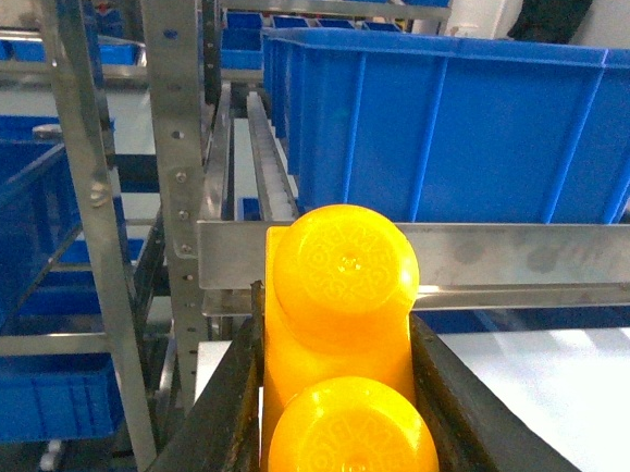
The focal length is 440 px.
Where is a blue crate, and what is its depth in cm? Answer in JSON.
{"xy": [454, 157], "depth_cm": 38.7}
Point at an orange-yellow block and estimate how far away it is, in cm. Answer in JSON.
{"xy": [348, 433], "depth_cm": 6.8}
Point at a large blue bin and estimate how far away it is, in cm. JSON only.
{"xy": [38, 398], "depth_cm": 82.1}
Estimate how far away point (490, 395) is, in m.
0.071
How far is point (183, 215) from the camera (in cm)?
51.1
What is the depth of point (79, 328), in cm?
58.8
